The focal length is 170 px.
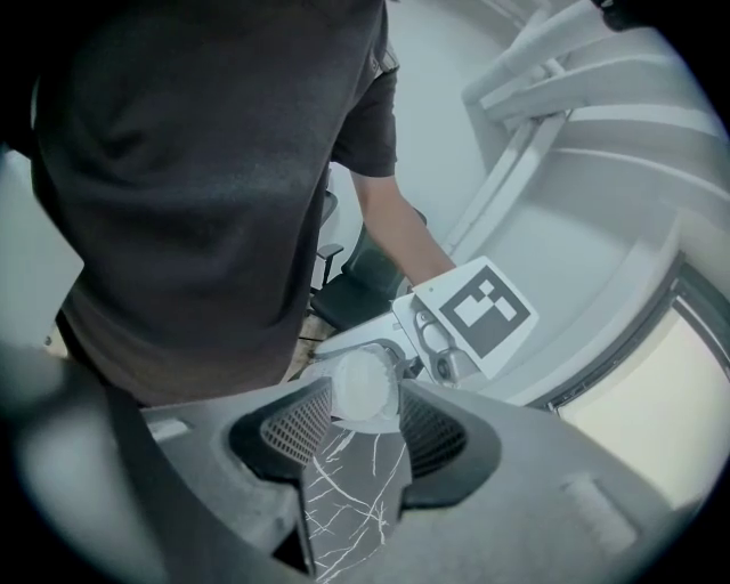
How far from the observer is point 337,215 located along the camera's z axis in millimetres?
1194

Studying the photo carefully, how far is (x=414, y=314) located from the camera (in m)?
0.150

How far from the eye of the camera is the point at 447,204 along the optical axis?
3.527 feet

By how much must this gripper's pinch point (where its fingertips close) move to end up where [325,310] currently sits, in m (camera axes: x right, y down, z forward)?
(-0.233, 0.043, 0.865)

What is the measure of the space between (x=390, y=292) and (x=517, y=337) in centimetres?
110.2

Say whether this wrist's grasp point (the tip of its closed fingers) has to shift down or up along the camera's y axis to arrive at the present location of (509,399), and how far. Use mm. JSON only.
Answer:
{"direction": "down", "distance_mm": 343}

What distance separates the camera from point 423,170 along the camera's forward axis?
3.175ft

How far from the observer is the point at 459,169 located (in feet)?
3.054

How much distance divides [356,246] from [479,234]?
0.742m

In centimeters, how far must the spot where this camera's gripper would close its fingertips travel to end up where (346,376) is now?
0.9

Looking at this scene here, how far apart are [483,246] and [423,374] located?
1105 millimetres

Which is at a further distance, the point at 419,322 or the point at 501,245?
the point at 501,245

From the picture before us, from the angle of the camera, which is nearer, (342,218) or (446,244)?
(446,244)

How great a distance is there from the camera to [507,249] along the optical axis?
74.9 centimetres

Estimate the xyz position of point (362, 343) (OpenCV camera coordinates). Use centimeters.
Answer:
(-0.5, 4.7, 15.7)

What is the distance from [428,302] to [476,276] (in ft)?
0.135

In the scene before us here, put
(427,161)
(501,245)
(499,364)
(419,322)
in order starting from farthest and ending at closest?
(427,161) → (501,245) → (419,322) → (499,364)

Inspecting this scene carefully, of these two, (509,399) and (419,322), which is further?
(509,399)

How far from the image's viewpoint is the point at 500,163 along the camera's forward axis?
2.145ft

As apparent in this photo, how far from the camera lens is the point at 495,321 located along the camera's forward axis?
0.345 feet

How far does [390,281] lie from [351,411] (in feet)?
3.574

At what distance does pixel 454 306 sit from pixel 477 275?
29 mm

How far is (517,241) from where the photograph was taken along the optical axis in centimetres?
69.4

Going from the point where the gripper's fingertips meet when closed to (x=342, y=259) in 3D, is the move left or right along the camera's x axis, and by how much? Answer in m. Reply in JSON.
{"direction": "left", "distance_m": 0.195}

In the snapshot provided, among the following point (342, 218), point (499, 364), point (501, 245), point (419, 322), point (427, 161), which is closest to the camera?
point (499, 364)

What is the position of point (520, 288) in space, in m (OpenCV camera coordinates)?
(0.675, -0.028, 0.609)

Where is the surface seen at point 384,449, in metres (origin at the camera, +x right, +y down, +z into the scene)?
(0.049, 0.437, 0.383)
